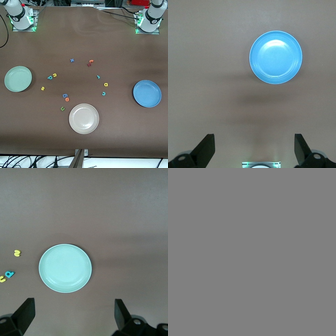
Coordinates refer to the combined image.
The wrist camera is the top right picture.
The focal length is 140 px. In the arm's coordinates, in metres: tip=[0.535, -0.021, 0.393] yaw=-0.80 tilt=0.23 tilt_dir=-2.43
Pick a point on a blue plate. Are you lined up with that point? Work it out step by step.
Blue plate: pixel (276, 57)
Where the gripper would land: (262, 70)
Gap right in the image: about 0.057 m
Gap up in the image: about 0.050 m
Image right, in the arm's axes = (cos(yaw), sin(yaw)) = (cos(-0.80), sin(-0.80)) = (0.697, -0.717)
Image up, in the arm's axes = (-sin(yaw), cos(yaw)) = (0.717, 0.697)
Move = gap right * image right + gap up * image up = 0.057 * (0.697, -0.717) + 0.050 * (0.717, 0.697) = (0.076, -0.006) m
Goal = tip + move = (0.535, -0.021) + (0.076, -0.006) = (0.611, -0.027) m
Length of the move = sqrt(0.076^2 + (-0.006)^2) = 0.076 m
Lined up (within 0.02 m)? 0.076 >= 0.02, so no
